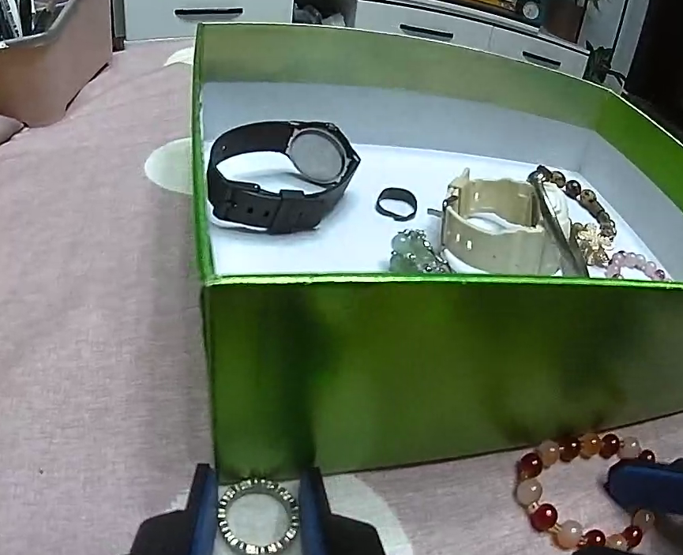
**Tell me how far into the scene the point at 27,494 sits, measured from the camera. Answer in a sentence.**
In camera coordinates, the point at 27,494 has a depth of 10.3 centimetres.

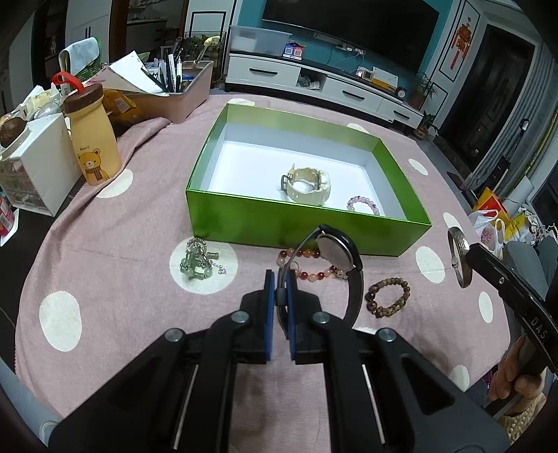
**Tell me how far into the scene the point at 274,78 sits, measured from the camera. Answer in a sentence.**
In camera coordinates, the point at 274,78 has a depth of 151.5 centimetres.

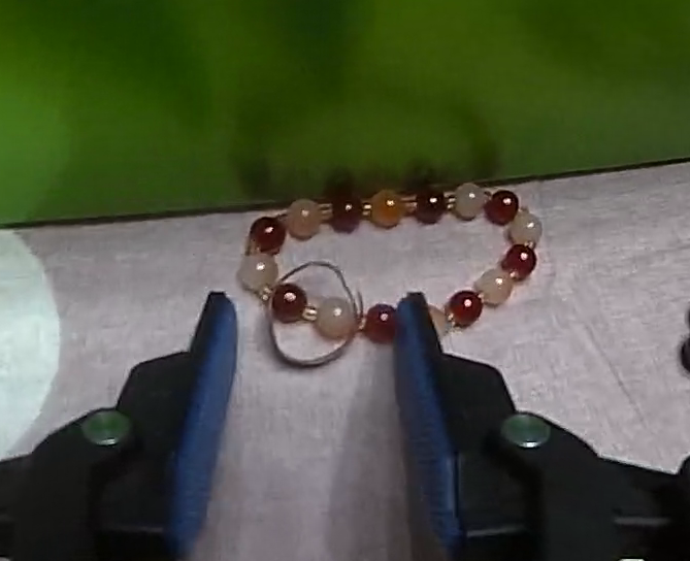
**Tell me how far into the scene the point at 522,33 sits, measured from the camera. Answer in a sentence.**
In camera coordinates, the point at 522,33 has a depth of 10.8 centimetres.

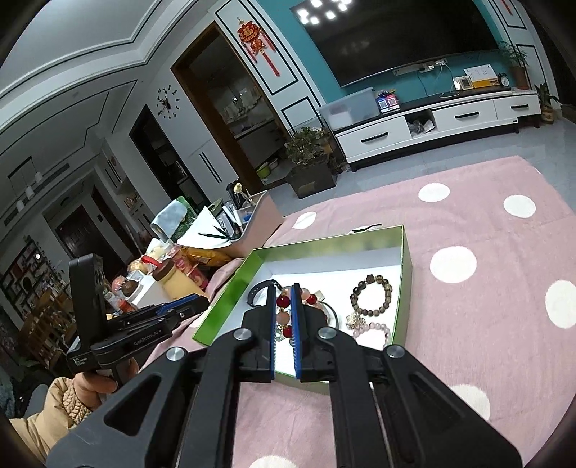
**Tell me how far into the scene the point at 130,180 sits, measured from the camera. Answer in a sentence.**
In camera coordinates, the point at 130,180 has a depth of 298.7 centimetres.

